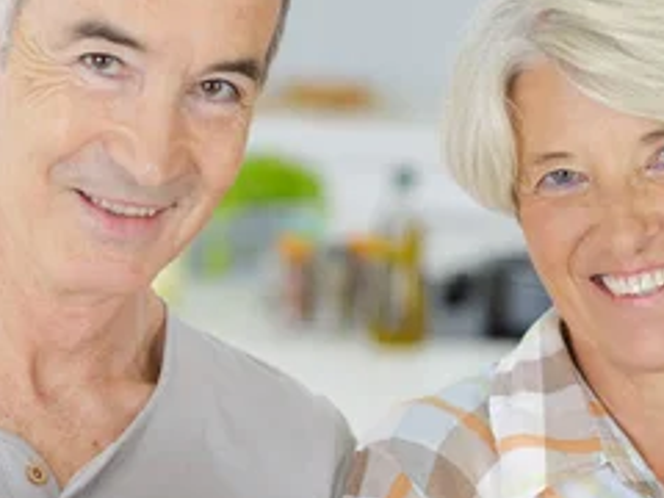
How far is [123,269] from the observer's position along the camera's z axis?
1609mm

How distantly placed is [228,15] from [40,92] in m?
0.14

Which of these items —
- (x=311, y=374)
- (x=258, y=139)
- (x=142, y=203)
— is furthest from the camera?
(x=258, y=139)

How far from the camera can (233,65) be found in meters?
1.60

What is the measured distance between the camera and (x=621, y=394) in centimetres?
179

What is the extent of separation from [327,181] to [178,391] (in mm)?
3361

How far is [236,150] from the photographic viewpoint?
1628mm

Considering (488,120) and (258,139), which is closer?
(488,120)

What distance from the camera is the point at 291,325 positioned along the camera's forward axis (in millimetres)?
3412

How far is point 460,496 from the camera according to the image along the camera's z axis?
1.71 m

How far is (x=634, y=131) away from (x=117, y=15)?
40cm

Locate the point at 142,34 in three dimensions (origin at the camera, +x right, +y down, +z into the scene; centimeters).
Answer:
(-13, -15, 157)

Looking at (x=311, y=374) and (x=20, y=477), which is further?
(x=311, y=374)

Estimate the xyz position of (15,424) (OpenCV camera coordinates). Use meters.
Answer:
(-0.23, 0.13, 1.67)

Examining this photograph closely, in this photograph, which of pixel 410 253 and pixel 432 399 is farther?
pixel 410 253

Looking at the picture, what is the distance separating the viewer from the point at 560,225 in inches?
67.7

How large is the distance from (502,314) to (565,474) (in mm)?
1639

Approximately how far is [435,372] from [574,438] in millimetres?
1418

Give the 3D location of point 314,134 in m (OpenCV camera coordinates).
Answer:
(-0.04, -0.25, 5.09)

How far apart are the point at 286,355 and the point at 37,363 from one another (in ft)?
5.04

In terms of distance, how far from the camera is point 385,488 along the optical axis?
1.69 meters

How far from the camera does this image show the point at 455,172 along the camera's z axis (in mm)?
1785

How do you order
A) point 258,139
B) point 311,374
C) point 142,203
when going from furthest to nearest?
point 258,139 > point 311,374 > point 142,203
